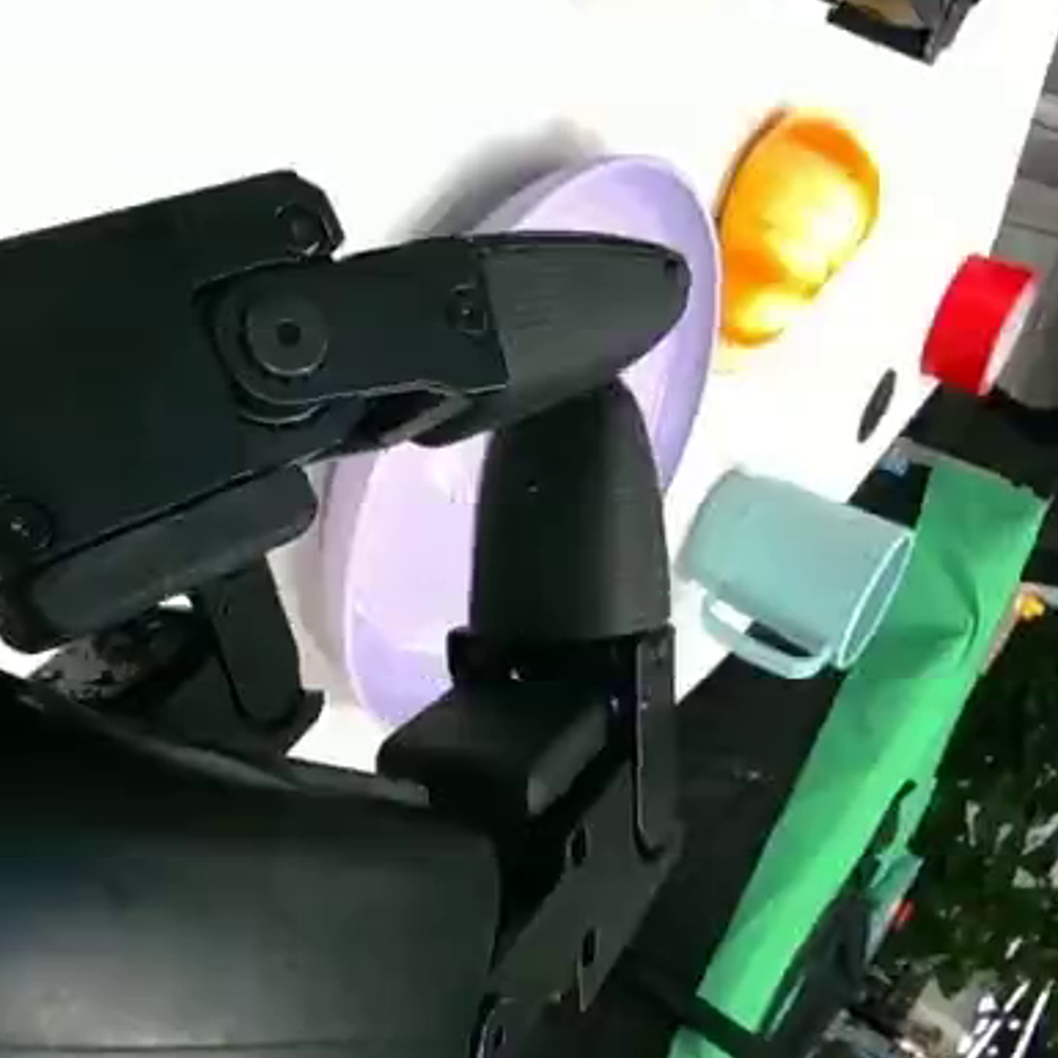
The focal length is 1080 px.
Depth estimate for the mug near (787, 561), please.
About 530 mm.

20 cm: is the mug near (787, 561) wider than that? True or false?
False.

